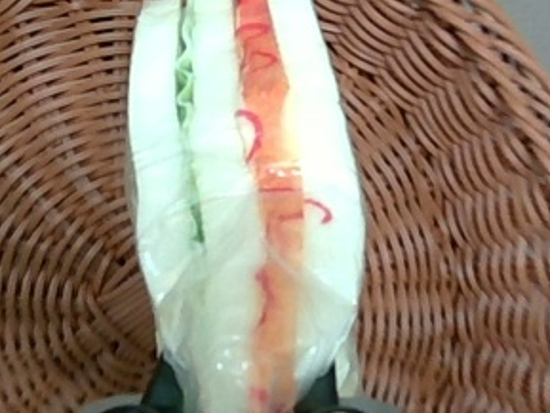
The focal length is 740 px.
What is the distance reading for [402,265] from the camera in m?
0.268

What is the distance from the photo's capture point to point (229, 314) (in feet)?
0.467

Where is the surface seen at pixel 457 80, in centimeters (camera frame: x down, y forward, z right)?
(-4.1, 23.8, 6.0)

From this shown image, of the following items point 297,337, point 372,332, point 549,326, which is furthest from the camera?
point 372,332

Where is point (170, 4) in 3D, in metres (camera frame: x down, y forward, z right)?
(-0.048, 0.171, -0.025)

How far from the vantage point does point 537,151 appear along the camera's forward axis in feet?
0.742

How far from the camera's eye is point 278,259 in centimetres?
14.6

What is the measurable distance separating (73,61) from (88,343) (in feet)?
0.325

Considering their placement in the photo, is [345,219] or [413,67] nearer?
[345,219]

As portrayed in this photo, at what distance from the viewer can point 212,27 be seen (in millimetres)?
166

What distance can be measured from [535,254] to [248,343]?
0.453ft

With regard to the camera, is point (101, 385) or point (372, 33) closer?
point (372, 33)

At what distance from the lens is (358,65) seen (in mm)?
263

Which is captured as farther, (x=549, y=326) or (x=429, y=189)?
(x=429, y=189)

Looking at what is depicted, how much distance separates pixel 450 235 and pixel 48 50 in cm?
15.9

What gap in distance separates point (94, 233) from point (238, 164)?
127 millimetres

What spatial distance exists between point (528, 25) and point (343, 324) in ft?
0.621

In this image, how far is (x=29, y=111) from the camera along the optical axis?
0.848 ft

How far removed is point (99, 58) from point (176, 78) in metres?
0.108

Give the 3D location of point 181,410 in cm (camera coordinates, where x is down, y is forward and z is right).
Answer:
(3.6, 13.5, -1.6)

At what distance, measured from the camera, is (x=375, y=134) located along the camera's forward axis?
0.266 meters

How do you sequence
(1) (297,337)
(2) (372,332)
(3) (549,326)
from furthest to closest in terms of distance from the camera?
1. (2) (372,332)
2. (3) (549,326)
3. (1) (297,337)

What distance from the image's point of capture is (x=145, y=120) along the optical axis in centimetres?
15.9
